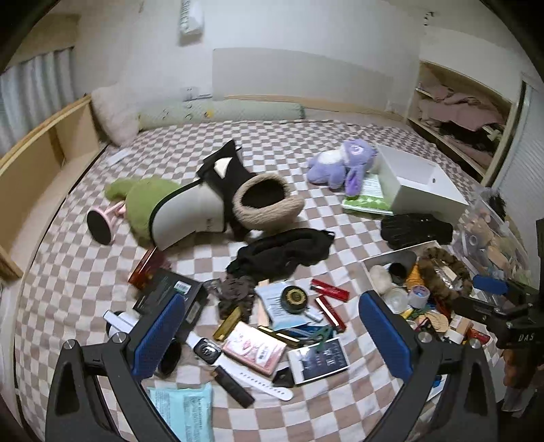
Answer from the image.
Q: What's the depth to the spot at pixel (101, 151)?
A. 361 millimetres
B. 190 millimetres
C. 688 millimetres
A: C
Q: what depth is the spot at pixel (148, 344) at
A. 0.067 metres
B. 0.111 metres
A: A
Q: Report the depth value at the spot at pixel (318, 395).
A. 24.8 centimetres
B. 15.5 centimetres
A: A
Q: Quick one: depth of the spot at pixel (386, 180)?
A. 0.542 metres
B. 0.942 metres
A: A
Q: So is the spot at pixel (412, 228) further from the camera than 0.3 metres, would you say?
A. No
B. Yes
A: B
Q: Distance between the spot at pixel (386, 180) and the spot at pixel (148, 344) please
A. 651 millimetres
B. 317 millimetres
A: A
